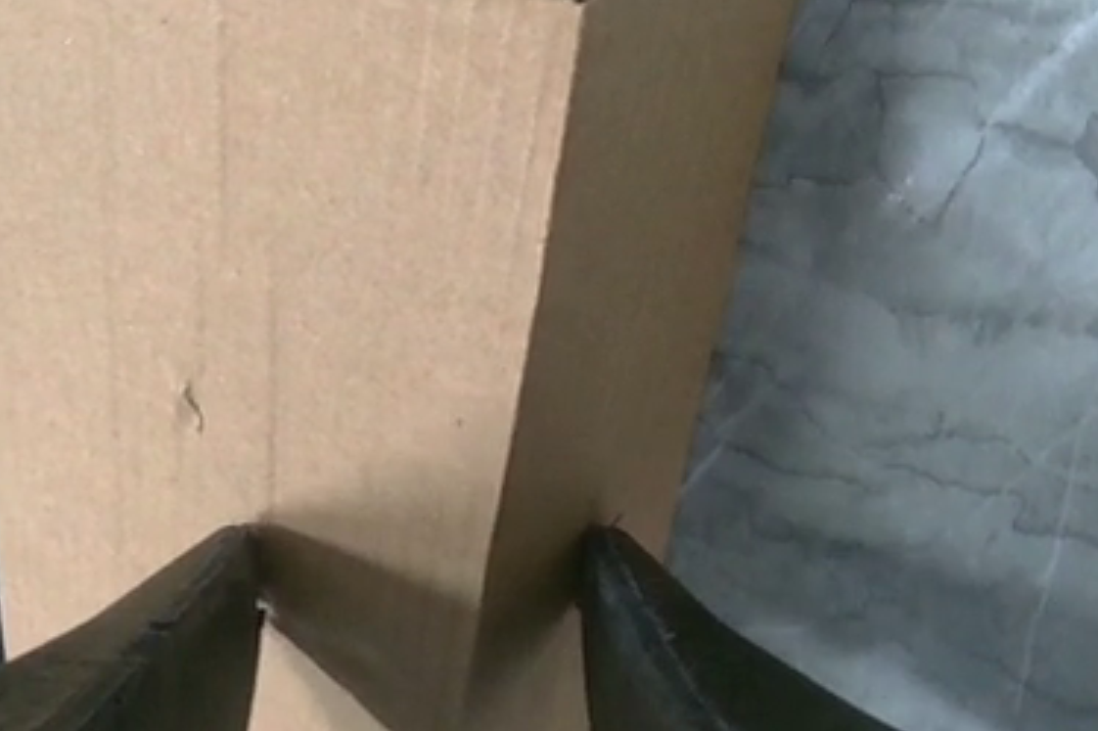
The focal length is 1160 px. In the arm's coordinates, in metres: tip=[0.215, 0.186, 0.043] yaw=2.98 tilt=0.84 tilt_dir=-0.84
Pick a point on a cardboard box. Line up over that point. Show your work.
Cardboard box: pixel (353, 157)
Spot straight below the gripper: (414, 550)
Error right in the picture ≈ 0.009 m (measured parallel to the ground, though from here the point appears left of the landing spot)
Error up in the picture ≈ 0.053 m
Picture right, in the arm's axes = (cos(yaw), sin(yaw)) = (cos(2.98), sin(2.98)) = (-0.987, 0.161)
Picture up, in the arm's axes = (-sin(yaw), cos(yaw)) = (-0.161, -0.987)
Move = error right * picture right + error up * picture up = 0.009 * (-0.987, 0.161) + 0.053 * (-0.161, -0.987) = (-0.017, -0.051) m
Target = tip + move = (0.215, 0.186) + (-0.017, -0.051) = (0.198, 0.135) m
Length of the move = sqrt((-0.017)^2 + (-0.051)^2) = 0.054 m
Already lined up (within 0.02 m)? 0.054 >= 0.02, so no
